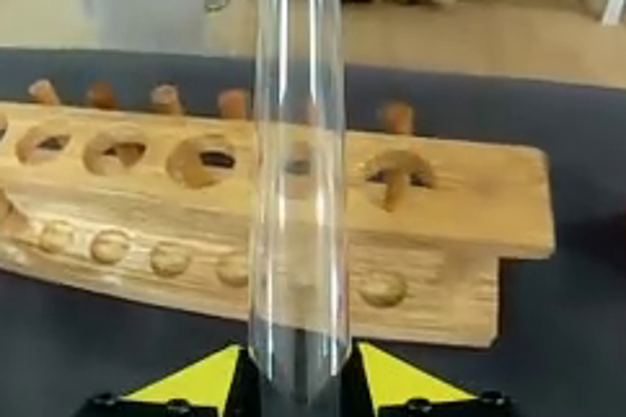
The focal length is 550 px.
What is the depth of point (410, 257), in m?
0.200
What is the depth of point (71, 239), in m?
0.228
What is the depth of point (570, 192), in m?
0.247
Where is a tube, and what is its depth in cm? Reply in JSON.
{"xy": [293, 68], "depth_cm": 12.3}
